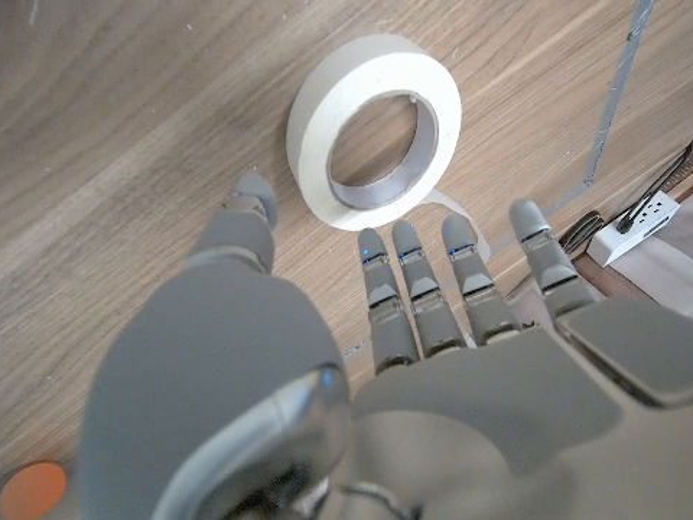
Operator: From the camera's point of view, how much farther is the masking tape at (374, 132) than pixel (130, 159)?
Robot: 4.3cm
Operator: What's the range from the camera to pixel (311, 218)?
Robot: 25.5cm
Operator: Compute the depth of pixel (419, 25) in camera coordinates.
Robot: 18.4cm
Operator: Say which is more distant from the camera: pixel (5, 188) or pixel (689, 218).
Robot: pixel (689, 218)
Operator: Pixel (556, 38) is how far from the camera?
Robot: 22.6cm
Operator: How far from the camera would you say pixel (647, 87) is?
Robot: 31.2cm
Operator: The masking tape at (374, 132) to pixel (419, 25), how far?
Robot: 6.1cm
